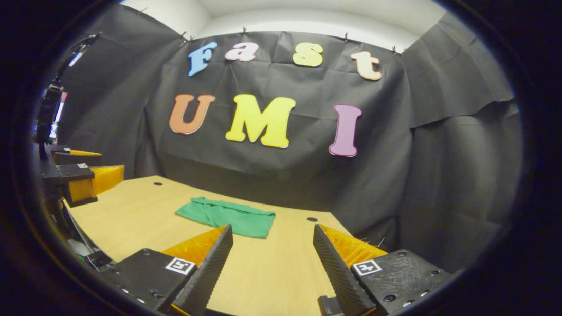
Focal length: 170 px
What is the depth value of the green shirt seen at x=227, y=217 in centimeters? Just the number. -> 60.6
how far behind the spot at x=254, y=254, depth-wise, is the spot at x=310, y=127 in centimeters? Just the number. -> 43.8
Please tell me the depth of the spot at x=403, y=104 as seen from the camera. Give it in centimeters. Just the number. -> 78.3
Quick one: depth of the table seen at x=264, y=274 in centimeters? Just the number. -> 32.1
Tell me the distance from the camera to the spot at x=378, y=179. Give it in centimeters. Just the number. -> 79.6
